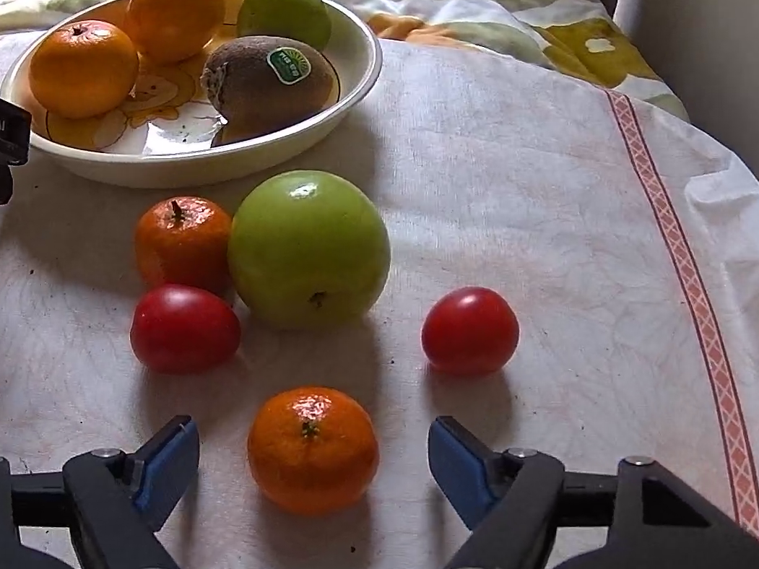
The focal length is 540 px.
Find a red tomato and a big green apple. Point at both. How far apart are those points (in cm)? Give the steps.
Red tomato: pixel (472, 328), depth ≈ 16.9 cm
Big green apple: pixel (308, 237), depth ≈ 16.1 cm
Gap in the image plane ≈ 6.0 cm
Depth gap = 16.9 − 16.1 = 0.8 cm
Total distance = √(gap in the image plane² + depth gap²) = √(6.0² + 0.8²) = 6.1 cm
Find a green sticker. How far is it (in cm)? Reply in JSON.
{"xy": [287, 61], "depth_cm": 22.3}
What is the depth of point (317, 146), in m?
0.255
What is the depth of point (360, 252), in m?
0.163
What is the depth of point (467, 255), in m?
0.218
